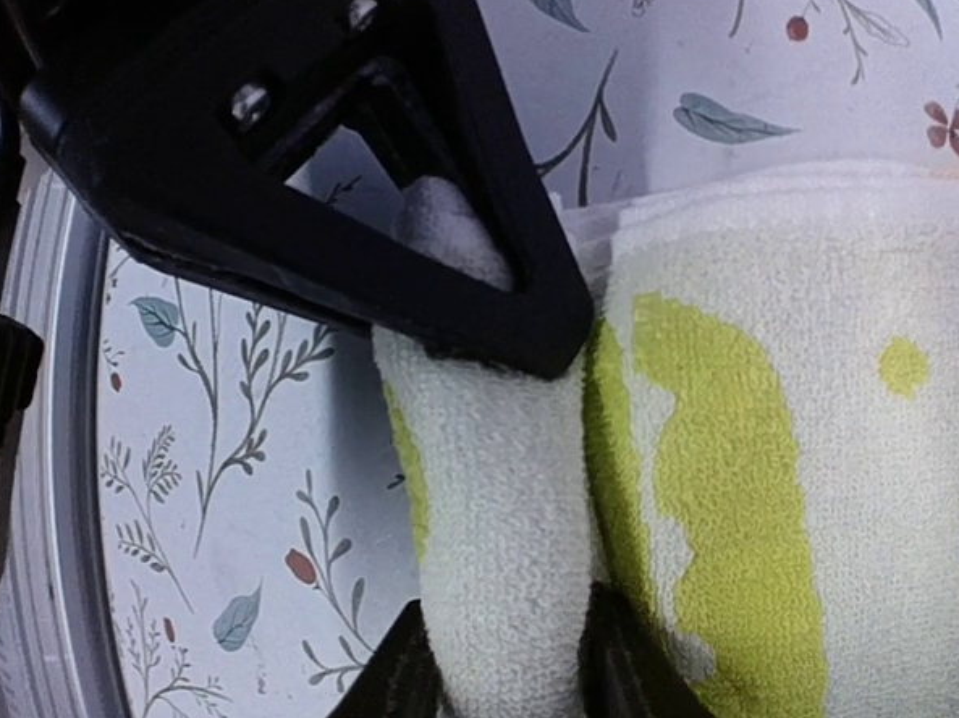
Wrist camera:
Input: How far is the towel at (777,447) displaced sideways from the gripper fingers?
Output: right 1.6 inches
